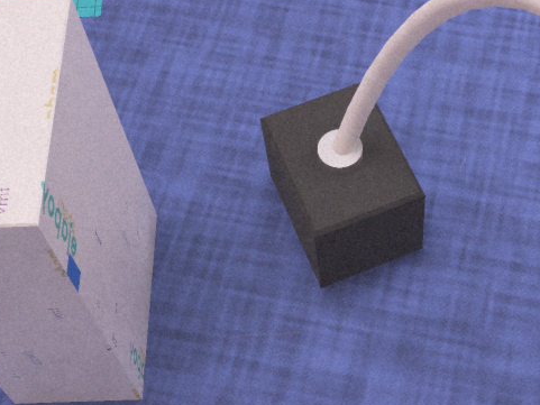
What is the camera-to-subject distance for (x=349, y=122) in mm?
486

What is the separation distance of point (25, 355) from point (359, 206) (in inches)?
6.23

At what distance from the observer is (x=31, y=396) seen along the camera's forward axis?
51.6cm

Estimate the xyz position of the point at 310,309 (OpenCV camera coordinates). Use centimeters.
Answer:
(2.0, 5.2, 53.4)

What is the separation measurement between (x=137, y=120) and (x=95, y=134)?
5.99 inches

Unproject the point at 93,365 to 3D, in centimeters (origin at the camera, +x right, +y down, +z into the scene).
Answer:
(-7.6, 7.0, 48.0)

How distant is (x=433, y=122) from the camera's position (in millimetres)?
579

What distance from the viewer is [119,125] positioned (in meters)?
0.489

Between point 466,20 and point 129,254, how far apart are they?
0.243 meters

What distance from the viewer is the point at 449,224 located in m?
0.548

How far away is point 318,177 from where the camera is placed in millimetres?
502

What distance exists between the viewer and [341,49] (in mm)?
609

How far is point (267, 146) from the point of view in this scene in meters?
0.535

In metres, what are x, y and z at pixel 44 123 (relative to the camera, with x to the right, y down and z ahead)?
(-0.079, -0.028, 0.387)

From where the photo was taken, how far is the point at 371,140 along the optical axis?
509 millimetres
